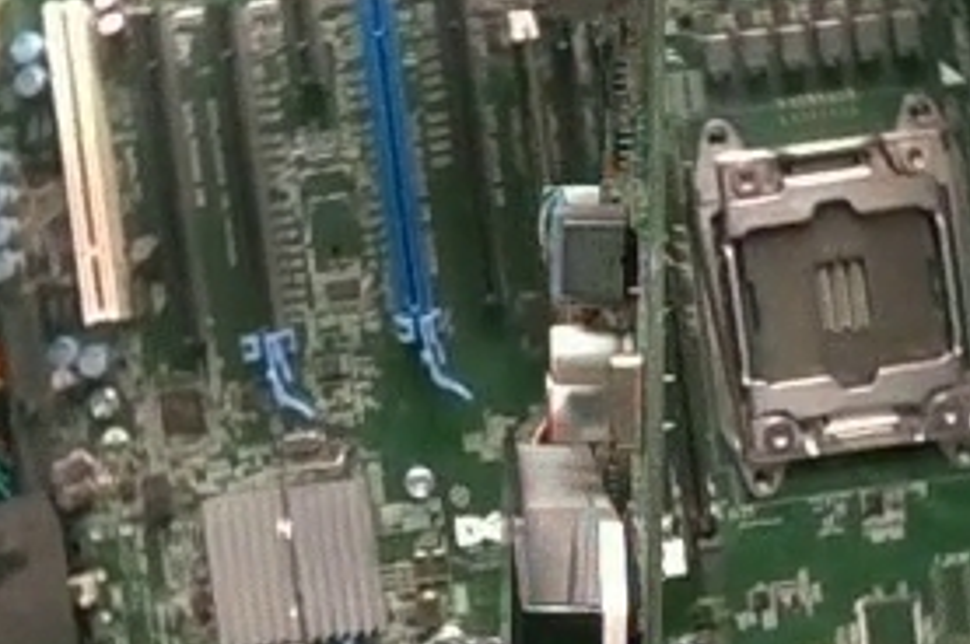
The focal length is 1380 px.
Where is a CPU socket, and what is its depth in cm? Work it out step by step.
Position in the image: (838, 264)
Opposite edges: (823, 142), (860, 448)
Apparent size = √((860 − 823)² + (448 − 142)²) = 308 px
Actual size ≈ 8.3 cm
Depth = focal length × actual size / apparent size = 1380 × 8.3 / 308 = 37.2 cm
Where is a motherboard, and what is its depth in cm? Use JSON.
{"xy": [292, 148], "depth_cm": 37.7}
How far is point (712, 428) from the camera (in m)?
0.377
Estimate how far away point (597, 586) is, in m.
0.126
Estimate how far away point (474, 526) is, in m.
0.376
